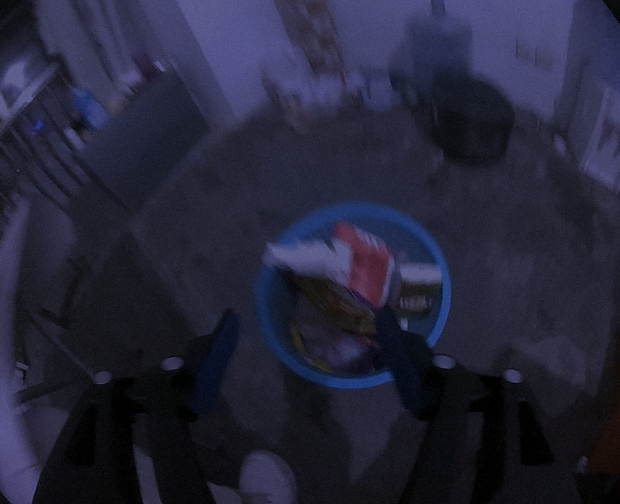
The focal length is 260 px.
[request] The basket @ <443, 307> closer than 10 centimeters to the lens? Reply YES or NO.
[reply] NO.
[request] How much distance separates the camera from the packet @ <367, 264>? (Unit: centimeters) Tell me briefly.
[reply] About 32.8 centimeters.
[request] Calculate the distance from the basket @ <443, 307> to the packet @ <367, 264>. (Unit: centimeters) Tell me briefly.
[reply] ~11.1 centimeters
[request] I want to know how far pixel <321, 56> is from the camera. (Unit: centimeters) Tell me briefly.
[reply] Somewhere near 100.4 centimeters.
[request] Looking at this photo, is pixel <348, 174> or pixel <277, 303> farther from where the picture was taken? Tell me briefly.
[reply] Pixel <348, 174> is deeper.
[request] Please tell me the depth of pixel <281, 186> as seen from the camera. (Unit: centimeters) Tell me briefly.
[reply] Roughly 78.1 centimeters.
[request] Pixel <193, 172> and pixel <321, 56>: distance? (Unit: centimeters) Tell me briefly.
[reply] I get 82.8 centimeters.
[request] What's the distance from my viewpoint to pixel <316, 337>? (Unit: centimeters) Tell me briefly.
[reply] That's 35.6 centimeters.
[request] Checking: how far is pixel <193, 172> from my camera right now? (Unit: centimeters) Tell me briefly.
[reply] Roughly 99.8 centimeters from the viewpoint.
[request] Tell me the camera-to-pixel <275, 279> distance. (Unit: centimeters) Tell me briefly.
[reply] Maybe 35.8 centimeters.
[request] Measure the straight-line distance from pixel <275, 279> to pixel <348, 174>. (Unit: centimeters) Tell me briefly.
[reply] Around 48.5 centimeters.
